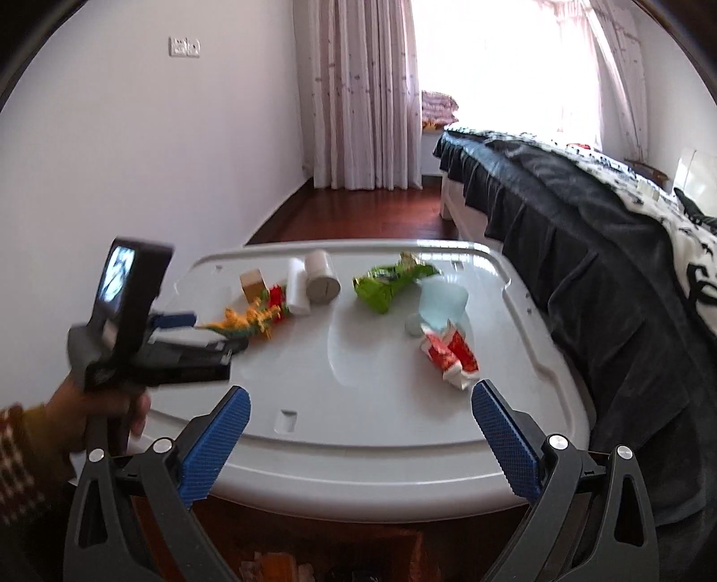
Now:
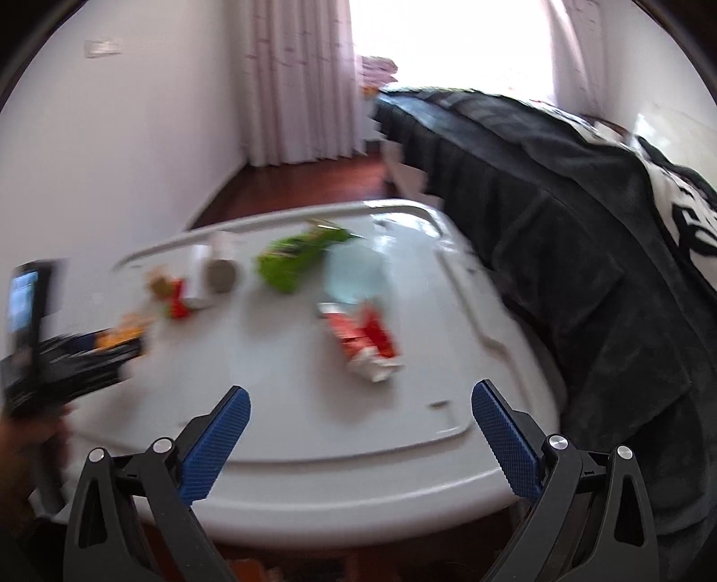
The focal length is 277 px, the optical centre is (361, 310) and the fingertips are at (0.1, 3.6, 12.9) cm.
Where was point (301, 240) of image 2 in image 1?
[394, 270]
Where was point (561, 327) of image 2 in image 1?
[596, 362]
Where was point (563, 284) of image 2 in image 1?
[600, 327]
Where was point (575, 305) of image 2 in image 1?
[608, 344]
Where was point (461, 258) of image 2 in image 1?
[521, 299]
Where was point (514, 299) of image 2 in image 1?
[562, 337]
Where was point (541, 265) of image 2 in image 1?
[585, 314]
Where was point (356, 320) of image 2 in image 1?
[447, 340]
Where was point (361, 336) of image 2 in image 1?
[450, 353]
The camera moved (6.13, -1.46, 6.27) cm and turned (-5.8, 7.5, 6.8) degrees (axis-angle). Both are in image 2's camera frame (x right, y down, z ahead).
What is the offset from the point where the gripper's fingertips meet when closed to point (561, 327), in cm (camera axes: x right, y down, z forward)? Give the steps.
Same point in image 1: (596, 362)
Lens distortion: too large to triangulate
Depth ≈ 22.6 cm
Right of the camera ≈ 20.3 cm
Down from the camera ≈ 1.7 cm
From the fingertips = (right, down, depth) - fingertips = (20.3, 1.7, 22.6) - (0.1, 3.6, 12.9) = (20.2, -1.9, 9.7) cm
Between the fingers? no
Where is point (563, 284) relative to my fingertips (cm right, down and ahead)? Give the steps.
Same point in image 1: (600, 327)
Lens distortion: too large to triangulate
Depth ≈ 21.9 cm
Right of the camera ≈ 20.0 cm
Down from the camera ≈ -2.6 cm
From the fingertips = (right, down, depth) - fingertips = (20.0, -2.6, 21.9) - (0.1, 3.6, 12.9) = (19.9, -6.2, 9.0) cm
Between the fingers? no
